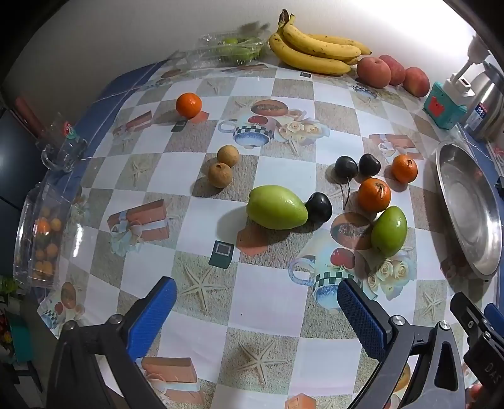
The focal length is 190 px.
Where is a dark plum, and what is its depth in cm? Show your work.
Pixel: (319, 208)
Endpoints: (315, 192), (321, 224)
Apparent size = √((321 − 315)² + (224 − 192)²) = 33 px
True size ≈ 3.1 cm
Depth = focal length × true size ÷ apparent size = 190 × 3.1 ÷ 33 = 17.8 cm
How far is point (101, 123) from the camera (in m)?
0.291
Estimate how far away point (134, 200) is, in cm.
21.0
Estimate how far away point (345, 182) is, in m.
0.199
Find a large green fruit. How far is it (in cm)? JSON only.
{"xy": [276, 207], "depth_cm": 15.8}
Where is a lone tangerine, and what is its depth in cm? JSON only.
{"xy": [188, 104], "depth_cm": 22.5}
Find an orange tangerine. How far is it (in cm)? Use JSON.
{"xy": [374, 194], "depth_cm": 16.1}
